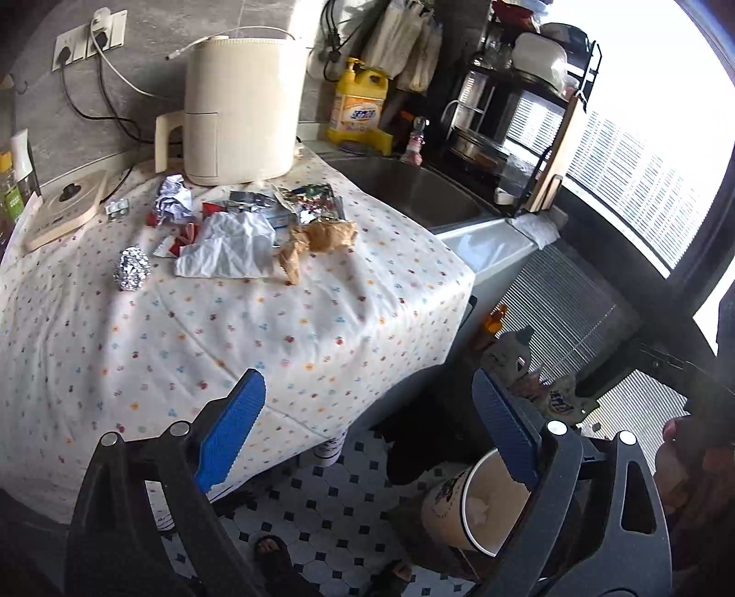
Question: From this vantage point, how far off is the point at x=573, y=127? In millimetres, please. Roughly is fine.
Answer: 411

Question: i need the depth for the point at x=358, y=414
In millimetres, please. Roughly is fine.
Answer: 375

Question: At what distance from the camera does the point at x=434, y=154 appear? In millimetres, please. Roughly is fine.
Answer: 684

Question: Is the point at x=314, y=176 more than 350 mm from where the picture was taken? Answer yes or no.
Answer: yes

Question: The point at x=426, y=77 vs the point at x=483, y=394: is the first one farther from the camera? Answer yes or no.
Answer: yes

Question: Could you work out the distance between the point at x=573, y=127 and the point at x=319, y=163? In millimetres, please. Roughly is fine.
Answer: 567

Question: the depth at the point at x=319, y=163? In millimetres, please. Roughly is fine.
Answer: 512

Question: What's the as-the-crow-flies distance from the point at x=314, y=176 to the point at x=426, y=77? In millimetres, please. Roughly is fine.
Answer: 504

